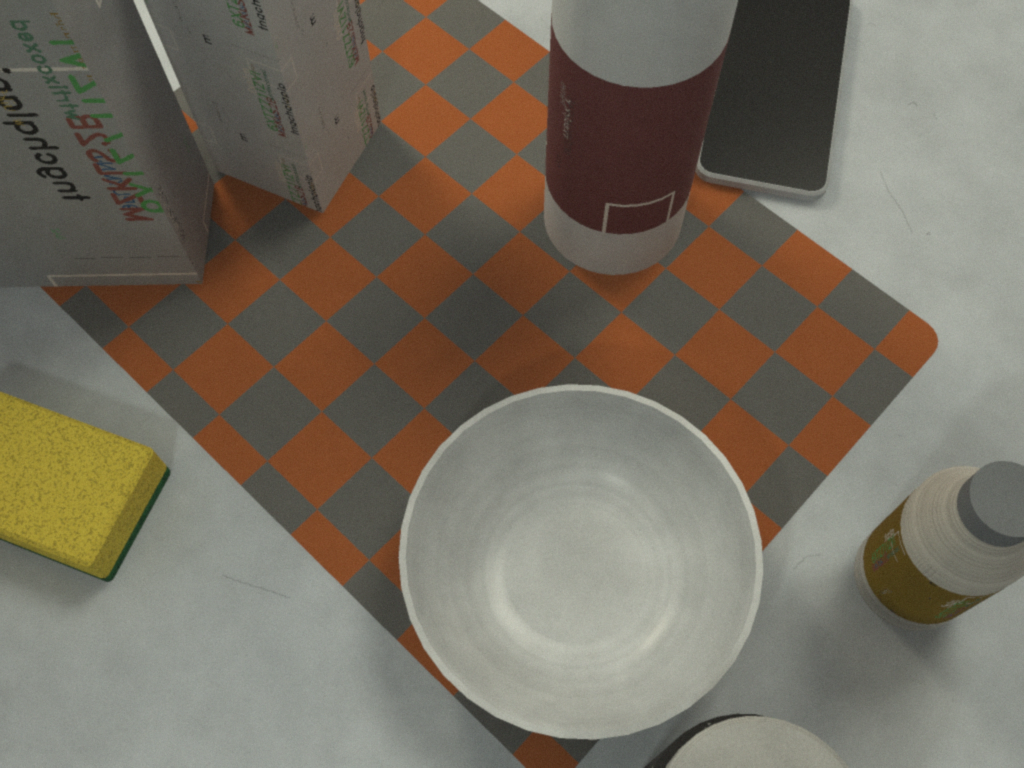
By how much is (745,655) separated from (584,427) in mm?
128

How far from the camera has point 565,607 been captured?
0.495 metres

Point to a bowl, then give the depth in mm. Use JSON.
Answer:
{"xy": [581, 561], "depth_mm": 504}

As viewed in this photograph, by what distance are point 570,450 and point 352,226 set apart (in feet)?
0.593

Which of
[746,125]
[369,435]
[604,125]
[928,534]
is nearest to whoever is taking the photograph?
[928,534]

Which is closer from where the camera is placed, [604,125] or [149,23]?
[604,125]

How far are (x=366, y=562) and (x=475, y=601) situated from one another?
5.7cm

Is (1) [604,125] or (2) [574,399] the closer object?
(1) [604,125]

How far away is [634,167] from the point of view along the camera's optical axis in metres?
0.487

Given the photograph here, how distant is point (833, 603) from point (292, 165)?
347 mm

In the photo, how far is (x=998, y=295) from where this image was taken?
0.568m

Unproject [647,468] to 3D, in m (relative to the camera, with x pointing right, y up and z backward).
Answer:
(0.065, -0.040, -0.510)

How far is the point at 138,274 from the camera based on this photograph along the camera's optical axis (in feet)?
1.844

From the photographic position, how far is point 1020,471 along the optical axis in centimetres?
40.5

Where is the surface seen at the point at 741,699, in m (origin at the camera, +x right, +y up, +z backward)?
(0.103, -0.142, -0.482)

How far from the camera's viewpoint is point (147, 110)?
489 millimetres

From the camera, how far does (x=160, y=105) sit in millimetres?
507

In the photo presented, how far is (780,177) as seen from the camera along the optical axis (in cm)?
59.0
